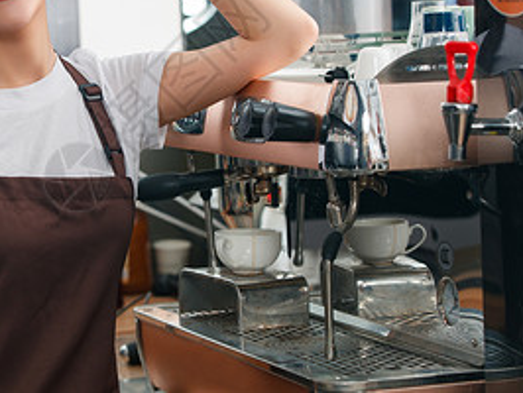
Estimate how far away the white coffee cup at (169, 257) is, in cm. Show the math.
Endpoints: (152, 246), (191, 246)
Physical span ≈ 7.2 cm
Span in pixels = 191 − 152 = 39 px
Focal length ≈ 1870 px
Depth = focal length × physical span / span in pixels = 1870 × 7.2 / 39 = 345.2 cm
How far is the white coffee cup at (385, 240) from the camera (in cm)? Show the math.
Endpoints: (345, 238), (426, 238)
Physical span ≈ 10.1 cm
Span in pixels = 426 − 345 = 81 px
Depth = focal length × physical span / span in pixels = 1870 × 10.1 / 81 = 233.2 cm
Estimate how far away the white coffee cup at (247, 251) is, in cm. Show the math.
Endpoints: (214, 248), (281, 248)
Physical span ≈ 8.8 cm
Span in pixels = 281 − 214 = 67 px
Depth = focal length × physical span / span in pixels = 1870 × 8.8 / 67 = 245.6 cm
